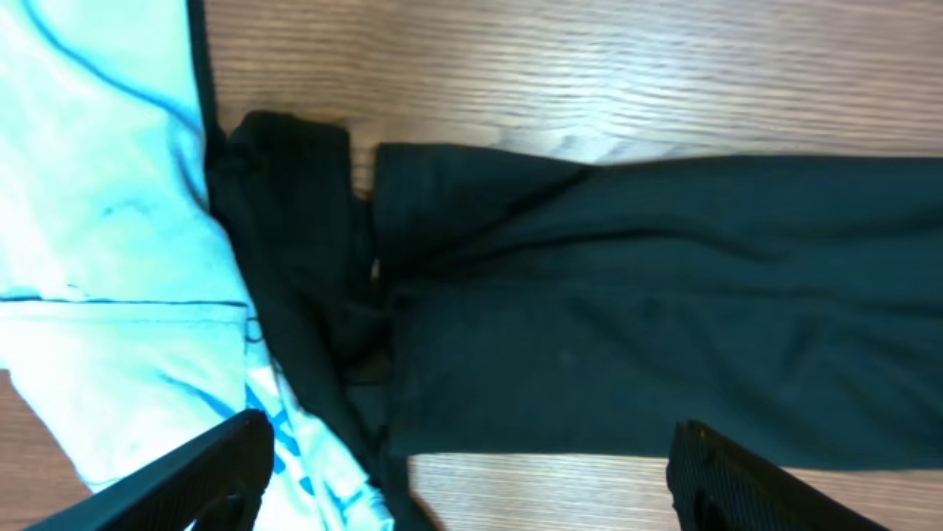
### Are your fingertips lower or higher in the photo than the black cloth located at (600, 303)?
lower

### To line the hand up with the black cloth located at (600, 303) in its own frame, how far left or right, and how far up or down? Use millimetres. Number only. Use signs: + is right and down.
(77, 75)

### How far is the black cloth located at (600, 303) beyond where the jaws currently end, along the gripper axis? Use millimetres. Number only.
180

